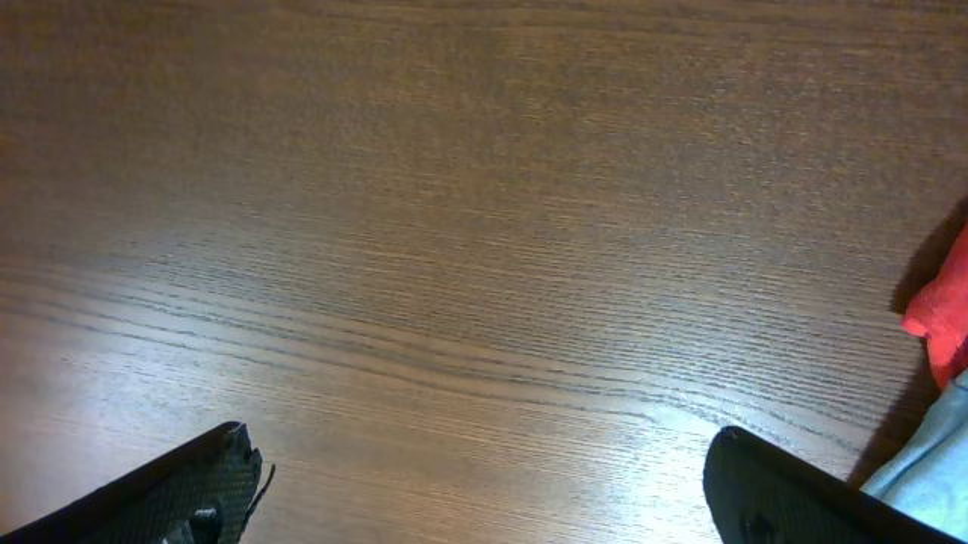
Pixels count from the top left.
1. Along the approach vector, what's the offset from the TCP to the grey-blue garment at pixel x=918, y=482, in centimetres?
8.4
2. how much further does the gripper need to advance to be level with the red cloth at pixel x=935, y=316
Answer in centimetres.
9.7
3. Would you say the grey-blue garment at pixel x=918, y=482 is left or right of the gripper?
right
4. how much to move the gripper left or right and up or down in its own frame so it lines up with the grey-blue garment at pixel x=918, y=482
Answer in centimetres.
19.0 to the right, 10.1 down
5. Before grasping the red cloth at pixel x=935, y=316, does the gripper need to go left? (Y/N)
N
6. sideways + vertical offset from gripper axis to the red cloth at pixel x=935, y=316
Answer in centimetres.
18.0 to the right, 2.5 down
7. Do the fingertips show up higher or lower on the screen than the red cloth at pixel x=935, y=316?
lower
